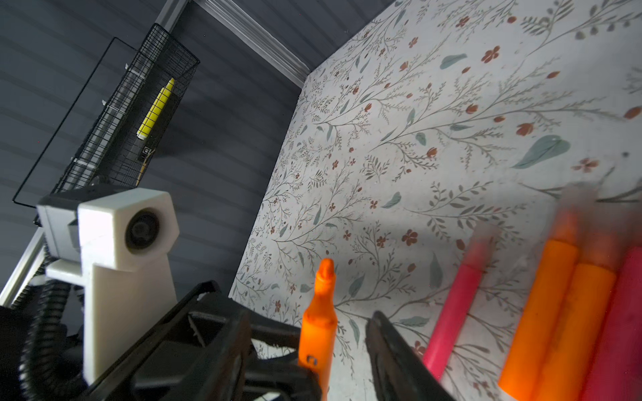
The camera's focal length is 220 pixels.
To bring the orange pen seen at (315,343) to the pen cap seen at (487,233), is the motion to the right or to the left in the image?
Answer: right
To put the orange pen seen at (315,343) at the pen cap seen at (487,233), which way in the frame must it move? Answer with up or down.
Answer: up
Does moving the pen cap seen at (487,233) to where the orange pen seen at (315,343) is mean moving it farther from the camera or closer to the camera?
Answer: closer
